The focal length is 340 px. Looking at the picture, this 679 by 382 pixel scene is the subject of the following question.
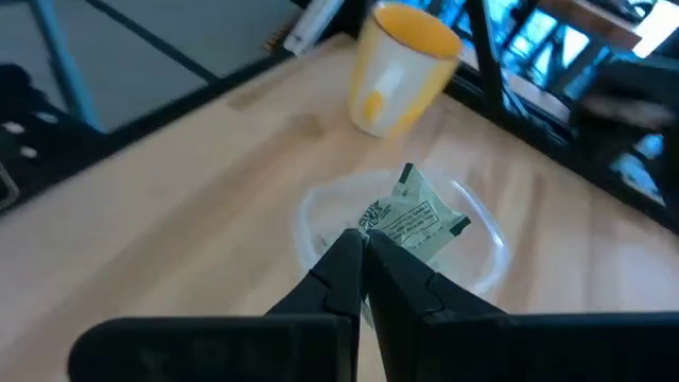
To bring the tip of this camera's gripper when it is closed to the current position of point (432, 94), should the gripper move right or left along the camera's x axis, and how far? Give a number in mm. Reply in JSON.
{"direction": "right", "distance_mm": 74}

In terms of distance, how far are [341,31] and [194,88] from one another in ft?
0.786

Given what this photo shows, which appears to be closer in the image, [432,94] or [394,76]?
[394,76]

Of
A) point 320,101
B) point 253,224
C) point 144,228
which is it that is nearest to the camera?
point 144,228

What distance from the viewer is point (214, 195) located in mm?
250

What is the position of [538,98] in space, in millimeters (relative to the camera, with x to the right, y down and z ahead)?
(273, -124, 463)

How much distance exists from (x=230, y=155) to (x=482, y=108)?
0.323m

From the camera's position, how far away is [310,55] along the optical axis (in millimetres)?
412

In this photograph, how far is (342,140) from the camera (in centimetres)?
33.0

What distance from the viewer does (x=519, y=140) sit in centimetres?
43.5

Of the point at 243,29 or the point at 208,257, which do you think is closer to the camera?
the point at 208,257

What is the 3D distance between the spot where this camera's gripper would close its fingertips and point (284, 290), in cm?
12.9

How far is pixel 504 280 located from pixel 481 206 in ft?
0.250

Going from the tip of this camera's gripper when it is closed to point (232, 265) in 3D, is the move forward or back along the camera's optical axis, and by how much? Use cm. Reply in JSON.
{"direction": "forward", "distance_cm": 11.2}

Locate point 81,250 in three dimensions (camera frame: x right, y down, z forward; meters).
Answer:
(-0.148, 0.035, 0.199)

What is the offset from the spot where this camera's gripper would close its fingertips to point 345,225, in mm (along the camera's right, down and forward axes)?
(-4, 9, 159)

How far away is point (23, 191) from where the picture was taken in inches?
8.01

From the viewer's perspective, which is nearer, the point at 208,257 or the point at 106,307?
the point at 106,307

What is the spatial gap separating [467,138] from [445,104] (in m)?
0.061

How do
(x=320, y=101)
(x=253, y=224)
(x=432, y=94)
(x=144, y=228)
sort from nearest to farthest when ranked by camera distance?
(x=144, y=228)
(x=253, y=224)
(x=432, y=94)
(x=320, y=101)

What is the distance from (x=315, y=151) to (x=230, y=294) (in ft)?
0.486

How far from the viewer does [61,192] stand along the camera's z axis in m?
0.216

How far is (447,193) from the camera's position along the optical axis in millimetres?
328

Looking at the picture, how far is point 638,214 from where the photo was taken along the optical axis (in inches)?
16.19

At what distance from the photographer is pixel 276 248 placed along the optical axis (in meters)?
0.239

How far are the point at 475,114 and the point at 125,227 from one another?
403 millimetres

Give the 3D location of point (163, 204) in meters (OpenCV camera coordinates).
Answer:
(-0.117, 0.010, 0.233)
